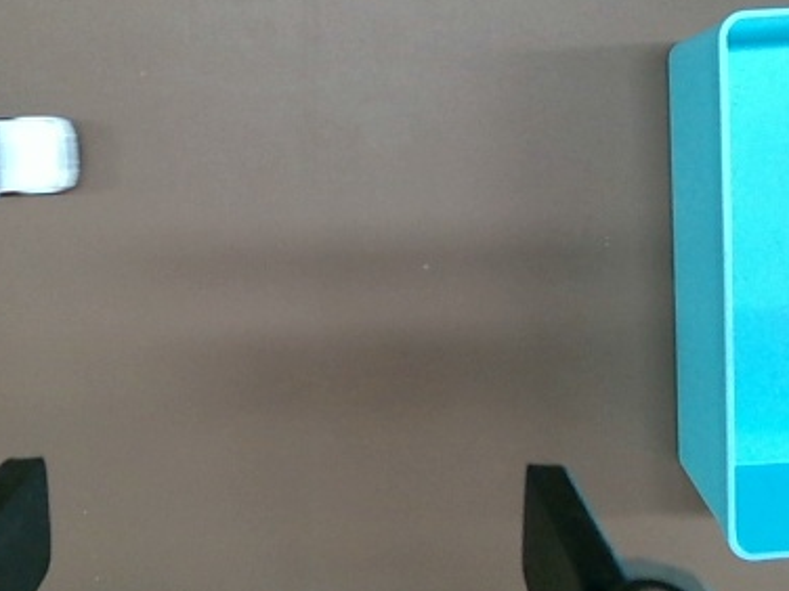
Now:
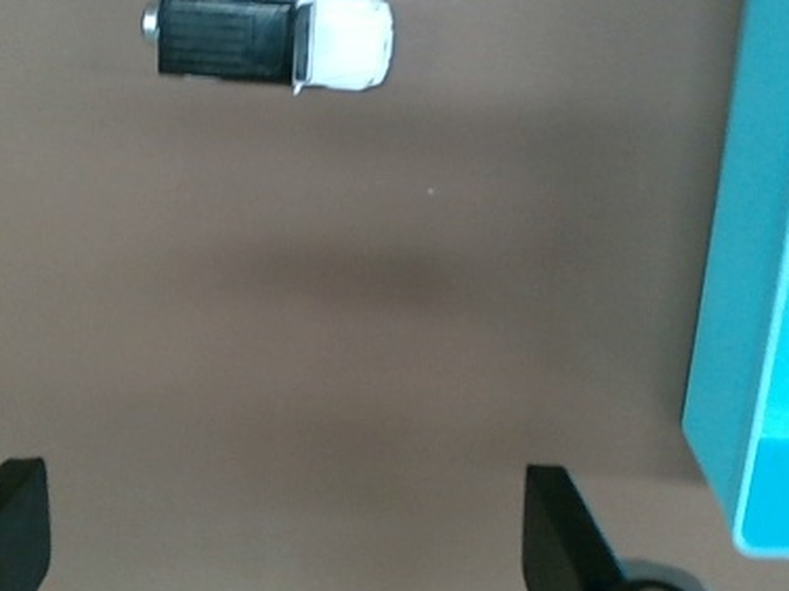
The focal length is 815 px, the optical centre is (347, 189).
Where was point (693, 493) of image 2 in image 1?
[699, 522]
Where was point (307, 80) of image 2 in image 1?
moved
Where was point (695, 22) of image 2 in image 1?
[629, 101]
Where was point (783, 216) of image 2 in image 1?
[719, 250]
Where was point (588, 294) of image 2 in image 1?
[574, 344]
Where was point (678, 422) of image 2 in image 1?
[675, 455]
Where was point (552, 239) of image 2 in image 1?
[536, 298]
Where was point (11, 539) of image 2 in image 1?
on the gripper
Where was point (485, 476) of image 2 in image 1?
[507, 525]
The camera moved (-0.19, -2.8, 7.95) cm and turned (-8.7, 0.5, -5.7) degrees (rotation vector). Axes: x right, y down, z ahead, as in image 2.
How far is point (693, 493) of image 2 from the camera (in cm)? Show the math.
In image 1: (699, 522)
Lens distortion: small
Corrected for the turn = (699, 522) rotated by (8.7, -0.5, 5.7) degrees = (646, 415)
Parallax in y = 415 - 493 = -78 px
Pixels from centre = 415 - 189 = 226 px
Depth = (focal length * move down - pixels from centre * move ahead) / parallax = (815 * (-2.8) - 226 * 7.95) / (-78) = (-2282 - 1796.7) / (-78) = -4078.7 / (-78) = 52.3 cm
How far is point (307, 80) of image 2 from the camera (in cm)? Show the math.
In image 1: it moved, so can't triangulate
Estimated depth ≈ 41.9 cm
